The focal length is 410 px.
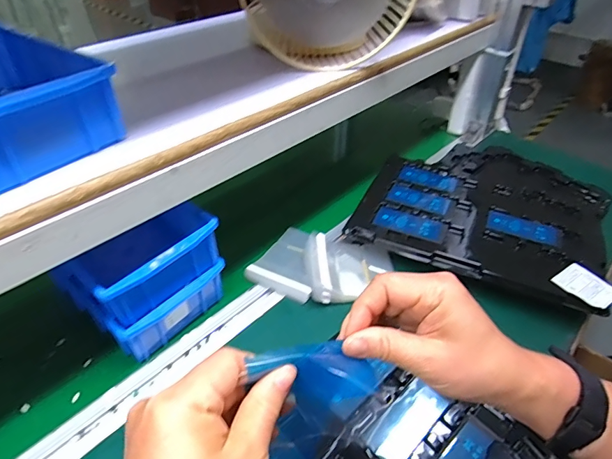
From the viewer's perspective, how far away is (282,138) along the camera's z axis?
477 millimetres

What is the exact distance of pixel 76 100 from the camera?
31.3 centimetres

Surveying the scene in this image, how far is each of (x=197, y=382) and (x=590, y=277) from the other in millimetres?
497

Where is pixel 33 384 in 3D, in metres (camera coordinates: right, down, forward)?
(-0.286, 0.162, 0.445)

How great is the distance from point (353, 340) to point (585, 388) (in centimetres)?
15.9

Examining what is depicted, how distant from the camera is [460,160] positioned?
0.746 metres

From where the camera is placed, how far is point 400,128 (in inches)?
38.63

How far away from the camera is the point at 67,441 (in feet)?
1.299

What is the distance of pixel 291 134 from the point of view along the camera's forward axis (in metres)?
0.479

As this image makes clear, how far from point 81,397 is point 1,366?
0.336 ft

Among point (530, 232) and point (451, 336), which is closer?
point (451, 336)

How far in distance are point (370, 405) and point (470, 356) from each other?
18.3 cm

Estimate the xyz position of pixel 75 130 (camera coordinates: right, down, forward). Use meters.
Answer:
(-0.176, -0.076, 0.322)

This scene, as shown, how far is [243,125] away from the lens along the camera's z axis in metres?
0.401

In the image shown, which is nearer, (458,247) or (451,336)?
(451,336)

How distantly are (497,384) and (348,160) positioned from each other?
0.889 m

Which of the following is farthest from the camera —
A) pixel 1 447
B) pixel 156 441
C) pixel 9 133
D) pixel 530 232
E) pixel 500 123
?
pixel 500 123

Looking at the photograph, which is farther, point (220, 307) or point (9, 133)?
point (220, 307)

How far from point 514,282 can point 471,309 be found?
0.931 ft

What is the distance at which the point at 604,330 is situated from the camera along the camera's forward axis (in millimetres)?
1715

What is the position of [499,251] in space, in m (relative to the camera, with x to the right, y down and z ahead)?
(0.259, 0.029, 0.544)

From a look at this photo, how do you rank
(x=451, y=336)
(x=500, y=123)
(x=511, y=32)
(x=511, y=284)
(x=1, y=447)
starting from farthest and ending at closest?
(x=500, y=123), (x=511, y=32), (x=511, y=284), (x=1, y=447), (x=451, y=336)

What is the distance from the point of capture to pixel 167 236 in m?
0.517
